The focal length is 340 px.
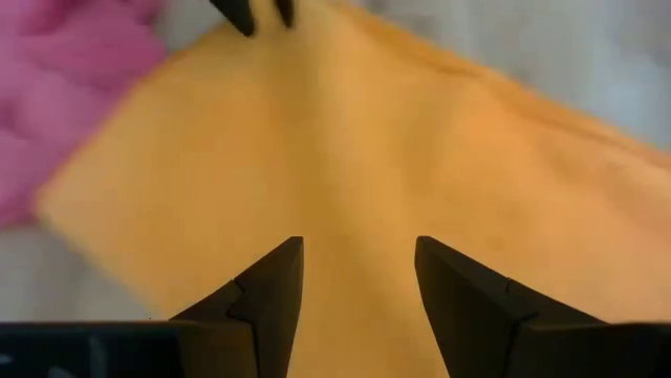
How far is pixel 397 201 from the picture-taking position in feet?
0.548

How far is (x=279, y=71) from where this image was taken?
0.615 feet

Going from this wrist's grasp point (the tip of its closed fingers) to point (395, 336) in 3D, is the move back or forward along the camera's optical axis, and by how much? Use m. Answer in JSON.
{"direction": "forward", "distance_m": 0.035}

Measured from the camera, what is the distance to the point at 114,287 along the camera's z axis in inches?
5.81

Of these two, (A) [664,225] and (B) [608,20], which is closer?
(A) [664,225]

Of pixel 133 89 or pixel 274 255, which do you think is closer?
pixel 274 255

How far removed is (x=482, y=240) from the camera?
0.533 feet

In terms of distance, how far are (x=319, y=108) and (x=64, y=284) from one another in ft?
0.466

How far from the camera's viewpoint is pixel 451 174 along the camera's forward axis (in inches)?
6.86

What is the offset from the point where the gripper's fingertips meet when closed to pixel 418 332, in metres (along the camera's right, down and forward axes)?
(0.026, 0.042, 0.036)

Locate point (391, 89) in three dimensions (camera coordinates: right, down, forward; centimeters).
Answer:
(3.2, -5.6, 19.1)

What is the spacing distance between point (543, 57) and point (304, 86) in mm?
147

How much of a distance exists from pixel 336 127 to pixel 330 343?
0.336ft

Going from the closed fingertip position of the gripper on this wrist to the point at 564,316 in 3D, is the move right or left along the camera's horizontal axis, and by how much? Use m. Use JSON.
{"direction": "right", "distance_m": 0.030}

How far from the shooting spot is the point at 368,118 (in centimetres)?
18.2

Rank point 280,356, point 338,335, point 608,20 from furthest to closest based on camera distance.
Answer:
1. point 608,20
2. point 338,335
3. point 280,356

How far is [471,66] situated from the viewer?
0.651 ft

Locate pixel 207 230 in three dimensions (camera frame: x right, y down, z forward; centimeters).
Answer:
(-5.9, 1.9, 15.8)

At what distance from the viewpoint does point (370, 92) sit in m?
0.188

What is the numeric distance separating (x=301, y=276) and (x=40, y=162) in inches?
5.95

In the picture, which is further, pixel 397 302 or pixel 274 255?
pixel 397 302

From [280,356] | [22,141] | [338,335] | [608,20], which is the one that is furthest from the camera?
[608,20]

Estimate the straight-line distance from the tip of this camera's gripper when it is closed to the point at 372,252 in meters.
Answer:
0.048

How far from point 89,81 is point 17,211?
0.073m

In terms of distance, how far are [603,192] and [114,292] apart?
240 mm

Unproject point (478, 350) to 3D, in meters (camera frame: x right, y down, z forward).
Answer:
(0.030, 0.034, 0.071)

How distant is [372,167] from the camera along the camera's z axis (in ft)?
0.562
